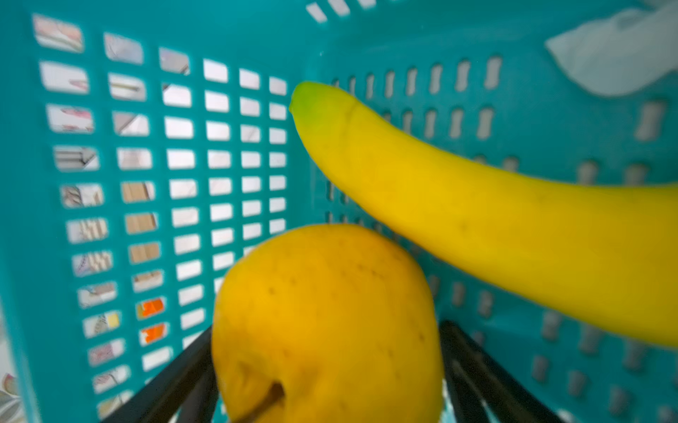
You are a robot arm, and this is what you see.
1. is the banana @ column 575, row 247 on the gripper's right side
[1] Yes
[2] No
1
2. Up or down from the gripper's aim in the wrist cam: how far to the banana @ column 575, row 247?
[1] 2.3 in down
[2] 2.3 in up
2
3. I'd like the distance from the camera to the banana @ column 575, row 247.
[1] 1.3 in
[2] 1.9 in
2
